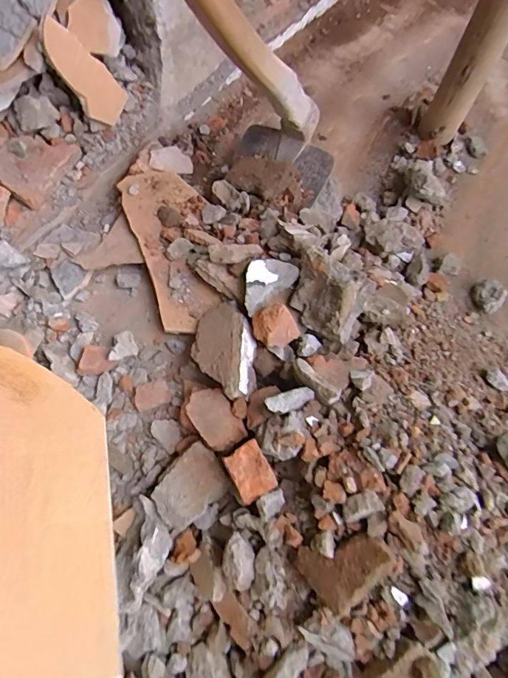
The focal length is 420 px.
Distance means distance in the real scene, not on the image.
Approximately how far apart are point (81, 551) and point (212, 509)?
181mm

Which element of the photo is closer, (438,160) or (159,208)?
(159,208)

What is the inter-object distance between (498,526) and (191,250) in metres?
0.53

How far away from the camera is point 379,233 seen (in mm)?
658

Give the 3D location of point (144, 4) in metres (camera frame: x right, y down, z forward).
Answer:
(-0.160, -0.487, 0.618)

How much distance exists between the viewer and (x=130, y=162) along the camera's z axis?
2.390ft

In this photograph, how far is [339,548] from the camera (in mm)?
431

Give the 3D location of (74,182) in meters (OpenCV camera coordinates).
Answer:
(-0.299, -0.260, 0.707)

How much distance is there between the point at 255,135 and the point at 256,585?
0.67 metres

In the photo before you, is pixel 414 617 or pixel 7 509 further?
pixel 414 617

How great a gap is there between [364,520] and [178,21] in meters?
0.75

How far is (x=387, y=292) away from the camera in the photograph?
609 millimetres

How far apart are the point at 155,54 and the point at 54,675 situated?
80.0 centimetres

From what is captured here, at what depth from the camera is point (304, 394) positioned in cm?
49.8

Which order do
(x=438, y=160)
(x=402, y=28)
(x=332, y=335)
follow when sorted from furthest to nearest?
1. (x=402, y=28)
2. (x=438, y=160)
3. (x=332, y=335)

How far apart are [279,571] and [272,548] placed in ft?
0.07

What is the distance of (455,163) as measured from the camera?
760 mm

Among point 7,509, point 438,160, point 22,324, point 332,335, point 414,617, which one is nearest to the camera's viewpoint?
point 7,509

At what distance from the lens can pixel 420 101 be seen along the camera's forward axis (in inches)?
32.11

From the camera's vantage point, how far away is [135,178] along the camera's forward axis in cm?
70.2

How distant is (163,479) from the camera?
0.53 meters

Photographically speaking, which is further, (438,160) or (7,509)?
(438,160)

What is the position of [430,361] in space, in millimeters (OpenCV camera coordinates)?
(237, 30, 571)
